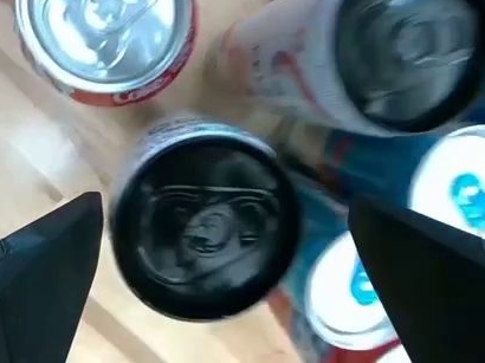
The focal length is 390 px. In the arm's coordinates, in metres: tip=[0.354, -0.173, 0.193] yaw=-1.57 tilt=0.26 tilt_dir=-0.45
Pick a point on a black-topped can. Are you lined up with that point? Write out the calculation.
Black-topped can: at (206, 225)
Going straight down, the gripper lands at: (237, 214)
Offset right in the picture ≈ -0.009 m
Offset up in the picture ≈ -0.003 m
Picture right, in the arm's axes = (cos(yaw), sin(yaw)) = (cos(-1.57), sin(-1.57)) = (0.001, -1.000)
Picture up, in the arm's axes = (-sin(yaw), cos(yaw)) = (1.000, 0.001)
Move = offset right × picture right + offset up × picture up = -0.009 × (0.001, -1.000) + (-0.003) × (1.000, 0.001) = (-0.003, 0.009) m
Goal = tip + move = (0.354, -0.173) + (-0.003, 0.009) = (0.351, -0.164) m
Distance to move = √((-0.003)² + 0.009²) = 0.009 m
Lined up (within 0.02 m)? 0.009 < 0.02, so yes
